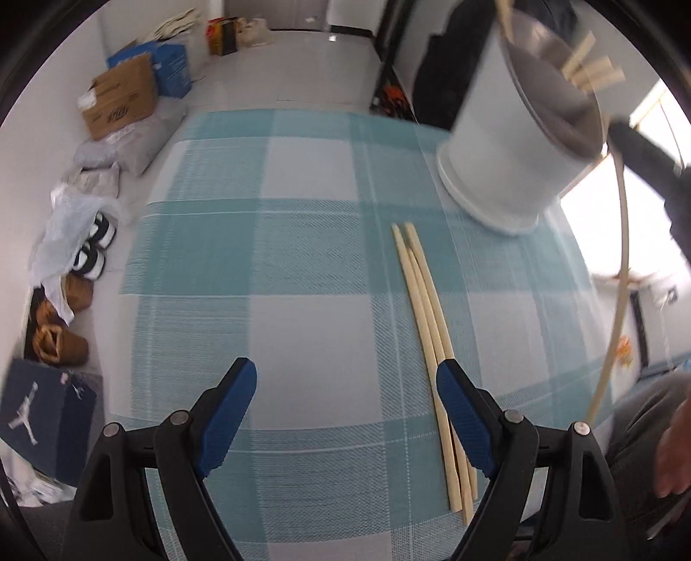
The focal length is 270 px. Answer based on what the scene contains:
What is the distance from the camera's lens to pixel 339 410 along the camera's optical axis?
13.2 centimetres

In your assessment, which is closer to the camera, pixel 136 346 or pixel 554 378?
pixel 136 346

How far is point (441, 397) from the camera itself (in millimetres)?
103

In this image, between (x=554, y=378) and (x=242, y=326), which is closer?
(x=242, y=326)

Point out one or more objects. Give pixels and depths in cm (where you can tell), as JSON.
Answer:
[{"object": "long pale stick", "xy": [623, 280]}, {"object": "teal-checked tablecloth", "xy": [258, 259], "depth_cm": 15.3}, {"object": "white utensil holder", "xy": [505, 146], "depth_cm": 12.9}]

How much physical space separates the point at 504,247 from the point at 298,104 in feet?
3.329

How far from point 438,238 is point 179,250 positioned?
179 mm

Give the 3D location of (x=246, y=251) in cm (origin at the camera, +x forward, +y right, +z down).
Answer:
(15.3, -6.0, -2.6)

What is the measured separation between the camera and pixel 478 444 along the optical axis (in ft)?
0.222

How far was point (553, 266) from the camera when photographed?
203mm

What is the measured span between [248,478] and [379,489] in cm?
7.1

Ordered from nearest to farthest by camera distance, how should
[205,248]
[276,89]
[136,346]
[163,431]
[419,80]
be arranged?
1. [163,431]
2. [136,346]
3. [205,248]
4. [419,80]
5. [276,89]

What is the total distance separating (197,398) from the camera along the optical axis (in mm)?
118

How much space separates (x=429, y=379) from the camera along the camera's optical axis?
146mm

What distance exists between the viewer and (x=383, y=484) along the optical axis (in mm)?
119

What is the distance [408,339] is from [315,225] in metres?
0.093

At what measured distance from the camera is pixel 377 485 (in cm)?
11.9

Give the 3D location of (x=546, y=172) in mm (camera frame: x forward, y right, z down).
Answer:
(124, 133, -80)
